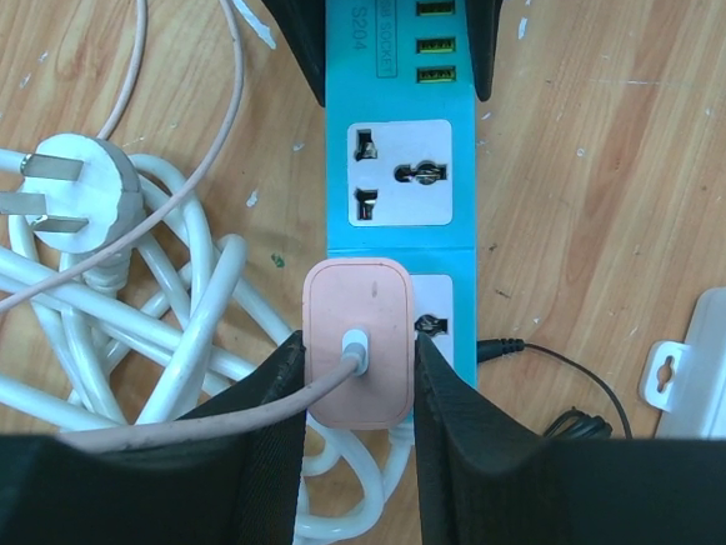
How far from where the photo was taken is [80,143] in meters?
0.157

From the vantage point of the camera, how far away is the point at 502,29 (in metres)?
0.210

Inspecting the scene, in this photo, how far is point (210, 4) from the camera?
0.676 feet

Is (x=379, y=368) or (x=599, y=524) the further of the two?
(x=379, y=368)

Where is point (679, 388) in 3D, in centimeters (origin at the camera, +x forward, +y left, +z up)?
(20.1, -12.2, -4.4)

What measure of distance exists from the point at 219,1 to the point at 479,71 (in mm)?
106

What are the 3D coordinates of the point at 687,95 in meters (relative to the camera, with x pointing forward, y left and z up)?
(0.213, -0.132, 0.072)

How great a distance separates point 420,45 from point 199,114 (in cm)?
8.8

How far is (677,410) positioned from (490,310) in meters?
0.080

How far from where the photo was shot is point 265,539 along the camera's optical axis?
0.321ft

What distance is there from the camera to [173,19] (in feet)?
0.673

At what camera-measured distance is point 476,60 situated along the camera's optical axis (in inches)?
6.52

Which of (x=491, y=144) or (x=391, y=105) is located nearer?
(x=391, y=105)

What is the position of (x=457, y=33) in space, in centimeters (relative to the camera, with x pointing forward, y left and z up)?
(17.5, -3.1, 7.8)

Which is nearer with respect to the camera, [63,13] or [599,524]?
[599,524]

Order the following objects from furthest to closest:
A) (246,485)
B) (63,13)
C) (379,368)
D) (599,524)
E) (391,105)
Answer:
(63,13), (391,105), (379,368), (246,485), (599,524)

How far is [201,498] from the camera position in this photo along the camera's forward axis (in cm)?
6.4

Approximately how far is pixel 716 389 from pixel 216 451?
0.602 feet

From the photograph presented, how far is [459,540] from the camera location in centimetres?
6.4

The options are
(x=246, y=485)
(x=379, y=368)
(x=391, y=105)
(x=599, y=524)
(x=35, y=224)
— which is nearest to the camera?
(x=599, y=524)

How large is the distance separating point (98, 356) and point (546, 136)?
0.182 metres

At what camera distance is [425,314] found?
6.67 inches

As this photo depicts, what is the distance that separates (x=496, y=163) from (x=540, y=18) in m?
0.061
